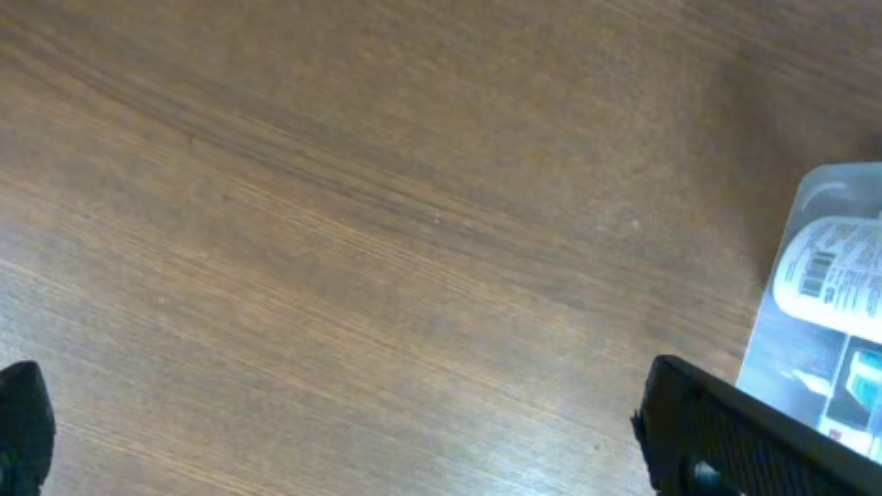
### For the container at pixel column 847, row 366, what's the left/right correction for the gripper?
29 centimetres right

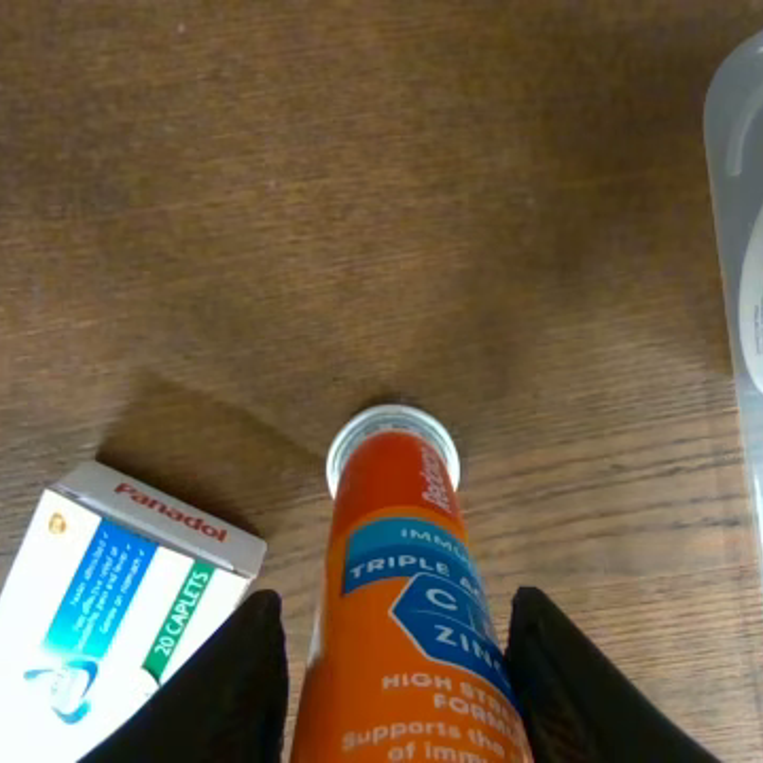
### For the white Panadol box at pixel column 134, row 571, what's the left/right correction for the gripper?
6 centimetres left

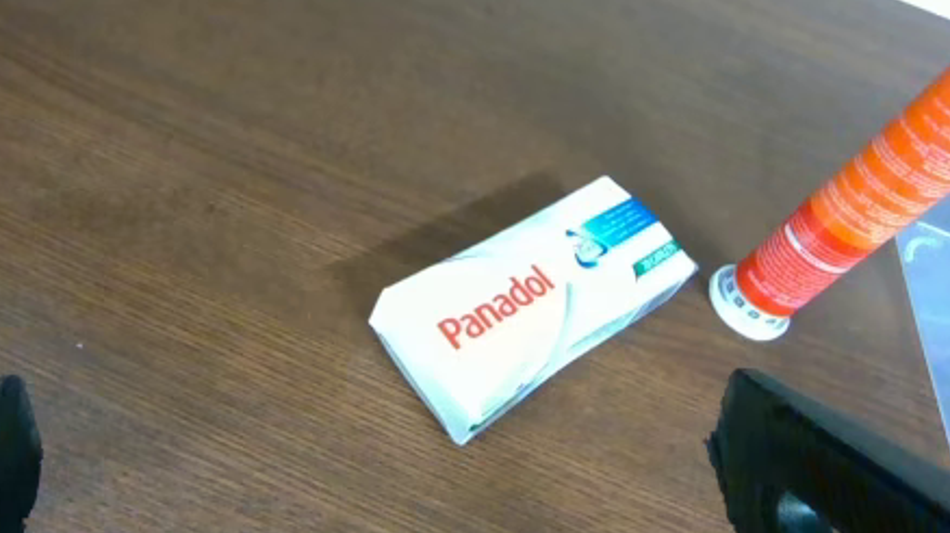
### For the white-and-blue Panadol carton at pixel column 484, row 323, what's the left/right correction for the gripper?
3 centimetres right

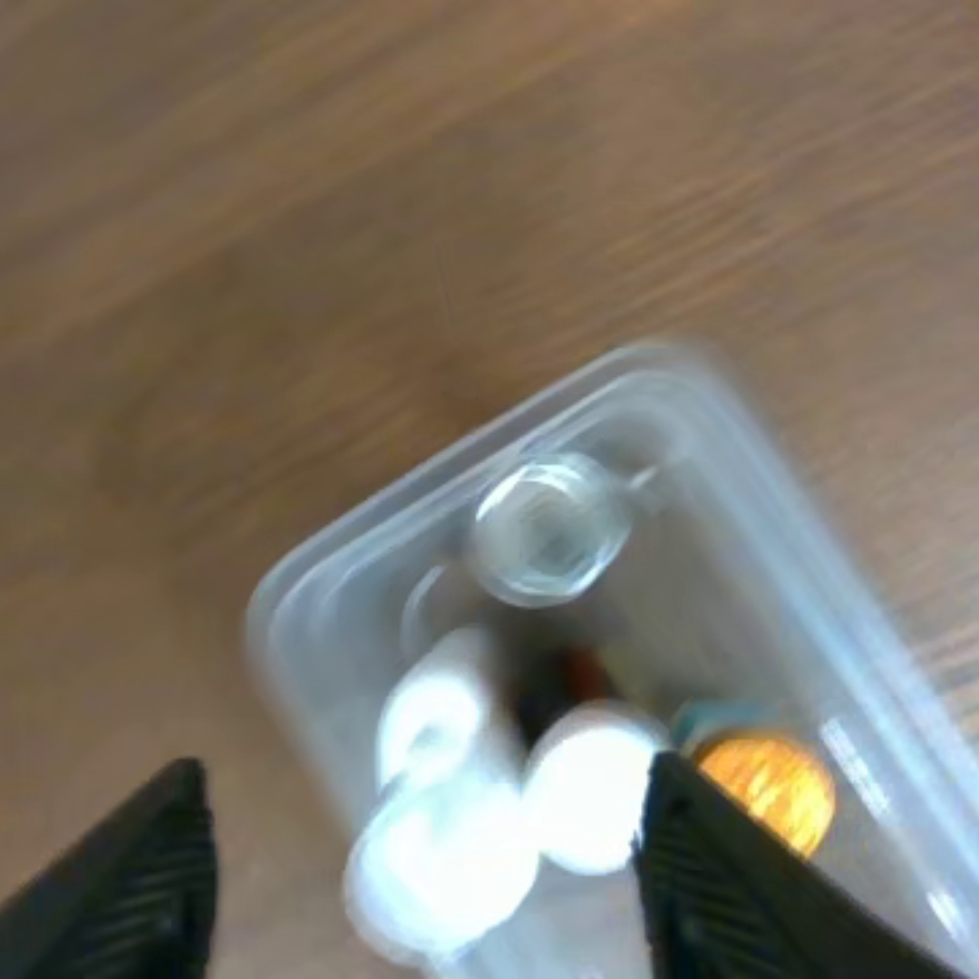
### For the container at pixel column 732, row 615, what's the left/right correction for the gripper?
10 centimetres right

